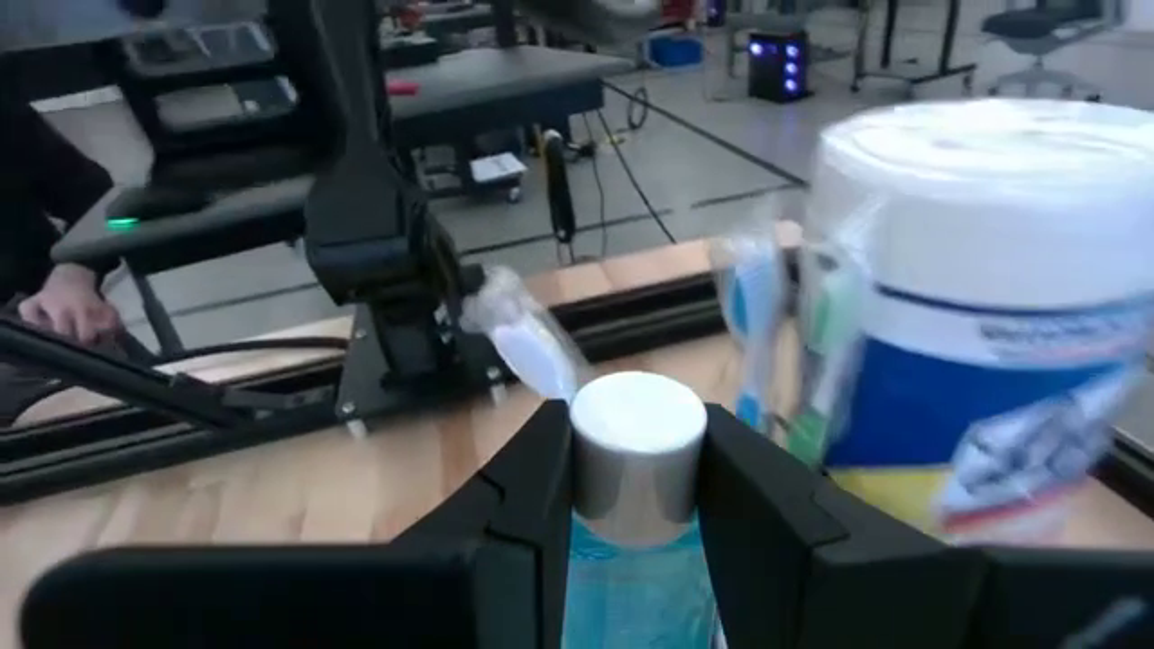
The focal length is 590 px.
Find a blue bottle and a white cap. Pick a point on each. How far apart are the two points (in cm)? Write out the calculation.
Blue bottle: at (639, 597), depth ≈ 9.9 cm
White cap: at (635, 413), depth ≈ 9.3 cm
Offset across the image ≈ 3.2 cm
Depth offset = 9.9 - 9.3 = 0.6 cm
Straight-line distance = sqrt(offset across the image^2 + depth offset^2) = sqrt(3.2^2 + 0.6^2) = 3.3 cm
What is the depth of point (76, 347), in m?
0.388
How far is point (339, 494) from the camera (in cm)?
38.5
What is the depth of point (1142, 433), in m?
0.332
